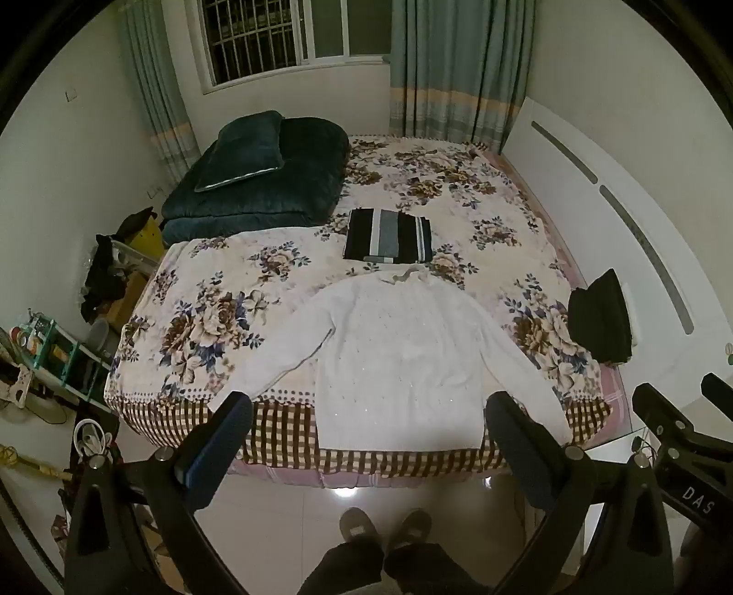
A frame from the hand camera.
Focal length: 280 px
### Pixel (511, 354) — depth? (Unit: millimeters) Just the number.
725

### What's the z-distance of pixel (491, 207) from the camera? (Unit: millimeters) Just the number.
1099

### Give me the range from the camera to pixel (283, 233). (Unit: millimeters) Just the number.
1027

